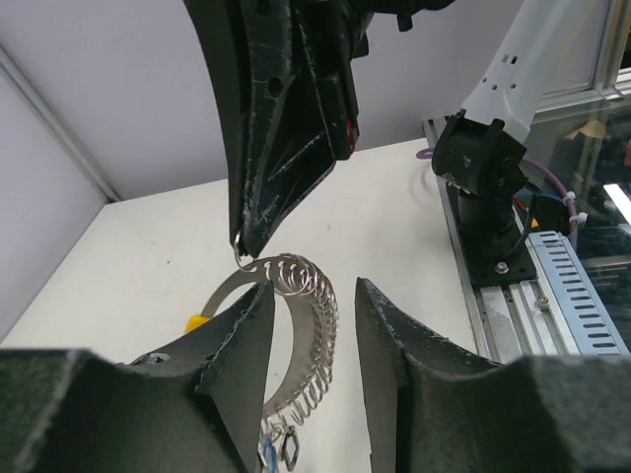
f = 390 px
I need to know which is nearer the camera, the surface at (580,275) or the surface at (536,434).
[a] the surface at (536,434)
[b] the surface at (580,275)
[a] the surface at (536,434)
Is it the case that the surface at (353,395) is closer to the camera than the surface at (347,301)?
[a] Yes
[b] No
[a] Yes
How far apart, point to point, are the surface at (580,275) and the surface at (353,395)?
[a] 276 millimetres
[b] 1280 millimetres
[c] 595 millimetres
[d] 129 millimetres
[a] 276 millimetres
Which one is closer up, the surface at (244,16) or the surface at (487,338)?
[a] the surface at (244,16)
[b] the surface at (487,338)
[a] the surface at (244,16)
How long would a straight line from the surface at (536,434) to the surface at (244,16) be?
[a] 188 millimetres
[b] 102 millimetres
[a] 188 millimetres
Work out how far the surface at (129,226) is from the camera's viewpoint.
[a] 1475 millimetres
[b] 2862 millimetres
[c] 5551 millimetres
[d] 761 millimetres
[d] 761 millimetres
